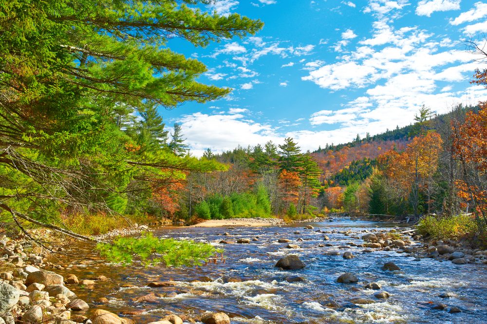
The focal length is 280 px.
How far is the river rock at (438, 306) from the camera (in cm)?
625.4
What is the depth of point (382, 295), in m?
7.020
